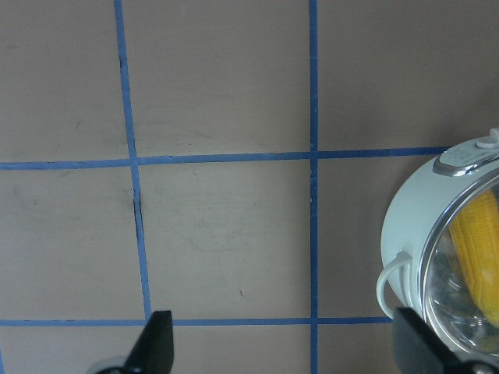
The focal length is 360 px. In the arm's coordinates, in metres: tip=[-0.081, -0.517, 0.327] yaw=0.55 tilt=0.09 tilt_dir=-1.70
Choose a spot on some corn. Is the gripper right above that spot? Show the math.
Corn: pixel (473, 227)
Spot straight below the gripper: (274, 188)
Offset right in the image ≈ 0.213 m
Offset up in the image ≈ -0.029 m
Image right, in the arm's axes = (cos(yaw), sin(yaw)) = (cos(0.55), sin(0.55)) = (0.853, 0.523)
Image up, in the arm's axes = (-sin(yaw), cos(yaw)) = (-0.523, 0.853)
Move = offset right × image right + offset up × image up = 0.213 × (0.853, 0.523) + (-0.029) × (-0.523, 0.853) = (0.197, 0.087) m
Target = tip + move = (-0.081, -0.517) + (0.197, 0.087) = (0.116, -0.430) m
Length of the move = √(0.197² + 0.087²) = 0.215 m
Lined up (within 0.02 m)? 0.215 ≥ 0.02, so no
